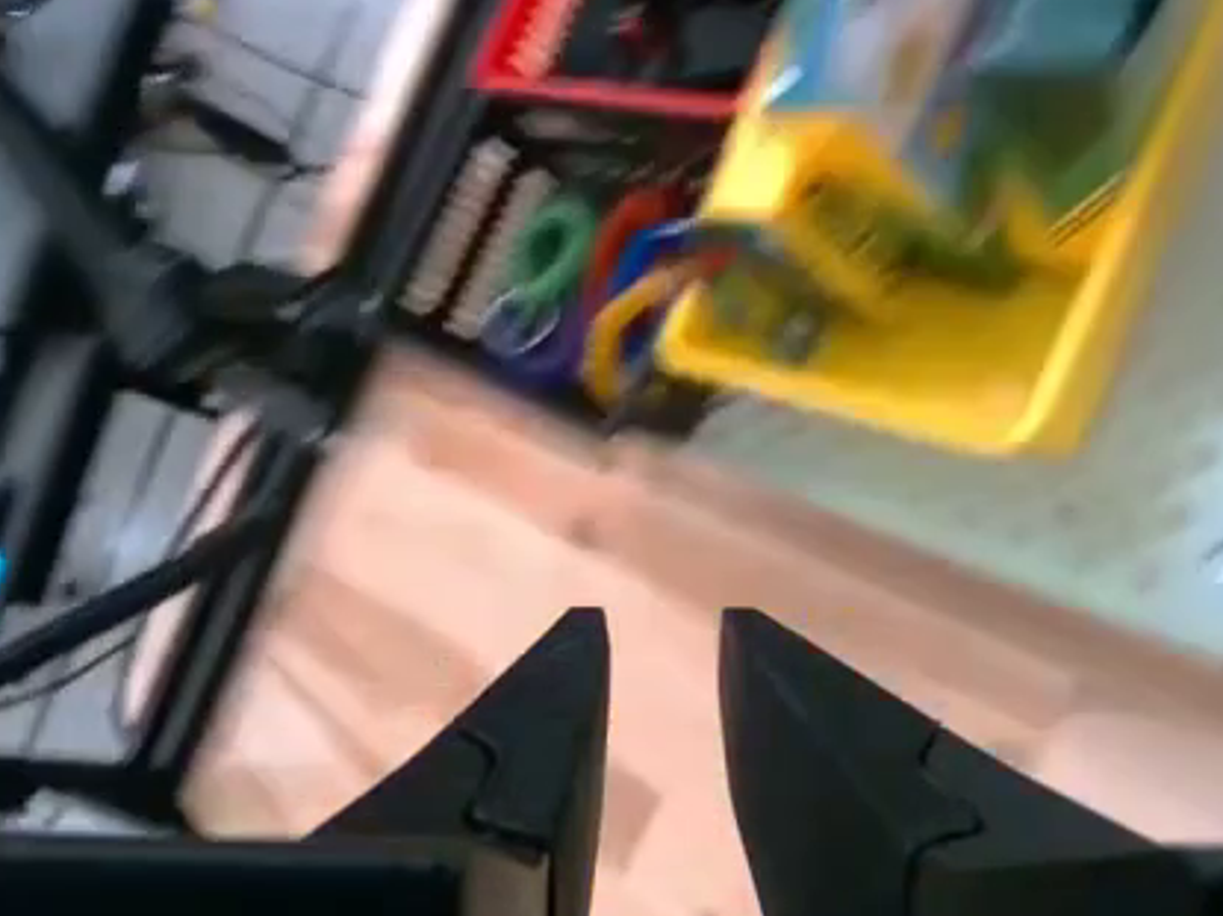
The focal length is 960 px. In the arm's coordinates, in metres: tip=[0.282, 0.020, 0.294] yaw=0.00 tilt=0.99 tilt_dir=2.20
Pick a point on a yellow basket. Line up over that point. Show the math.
Yellow basket: at (979, 375)
Going straight down, the gripper lands at: (1209, 791)
Gap right in the image ≈ -0.007 m
Gap up in the image ≈ 0.101 m
Image right, in the arm's axes = (cos(yaw), sin(yaw)) = (cos(0.00), sin(0.00)) = (1.000, 0.000)
Image up, in the arm's axes = (-sin(yaw), cos(yaw)) = (0.000, 1.000)
Move = gap right × image right + gap up × image up = -0.007 × (1.000, 0.000) + 0.101 × (0.000, 1.000) = (-0.007, 0.101) m
Goal = tip + move = (0.282, 0.020) + (-0.007, 0.101) = (0.275, 0.121) m
Length of the move = √((-0.007)² + 0.101²) = 0.101 m
Lined up before the move (within 0.02 m)? 0.101 ≥ 0.02, so no
